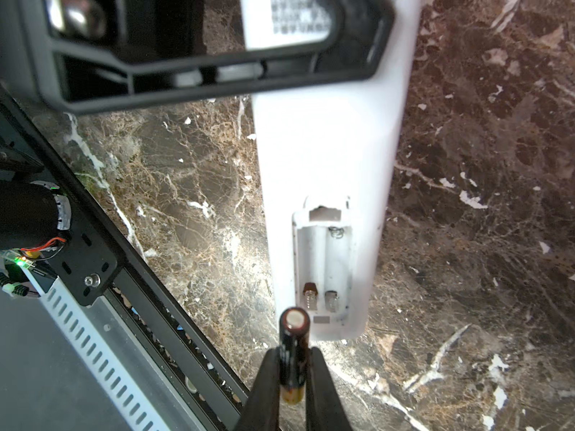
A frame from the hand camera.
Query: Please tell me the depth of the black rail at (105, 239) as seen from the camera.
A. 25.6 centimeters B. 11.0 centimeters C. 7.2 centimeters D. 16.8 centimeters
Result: A
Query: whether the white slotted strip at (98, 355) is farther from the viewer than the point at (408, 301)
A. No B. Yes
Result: B
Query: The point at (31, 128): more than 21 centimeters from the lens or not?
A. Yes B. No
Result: A
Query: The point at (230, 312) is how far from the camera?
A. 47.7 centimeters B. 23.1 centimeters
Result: B
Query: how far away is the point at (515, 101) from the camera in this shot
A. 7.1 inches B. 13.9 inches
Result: A
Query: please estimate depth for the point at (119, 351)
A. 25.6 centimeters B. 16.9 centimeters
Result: A
